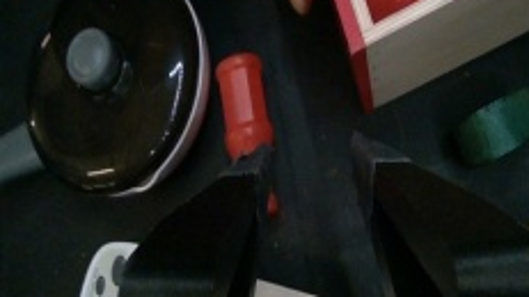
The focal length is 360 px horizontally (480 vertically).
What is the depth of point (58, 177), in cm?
21.6
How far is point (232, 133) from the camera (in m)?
0.219
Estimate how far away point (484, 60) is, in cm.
23.6
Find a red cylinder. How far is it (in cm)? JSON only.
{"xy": [239, 76], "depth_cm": 22.3}
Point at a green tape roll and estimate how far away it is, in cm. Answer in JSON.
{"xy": [504, 124], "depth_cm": 18.6}
